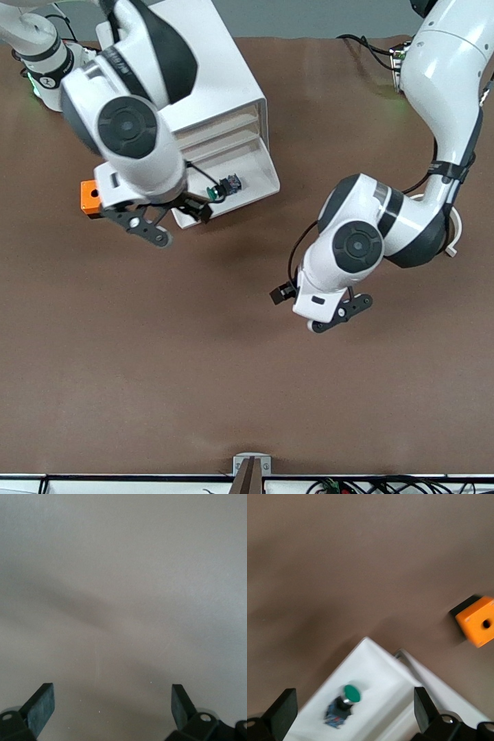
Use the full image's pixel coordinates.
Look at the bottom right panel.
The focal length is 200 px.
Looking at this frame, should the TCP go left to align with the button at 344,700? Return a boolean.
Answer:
true
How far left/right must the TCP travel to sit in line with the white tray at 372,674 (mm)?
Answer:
21 to the right
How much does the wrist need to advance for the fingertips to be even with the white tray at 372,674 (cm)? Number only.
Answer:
22.8
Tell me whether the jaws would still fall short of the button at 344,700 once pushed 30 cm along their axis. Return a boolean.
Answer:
false
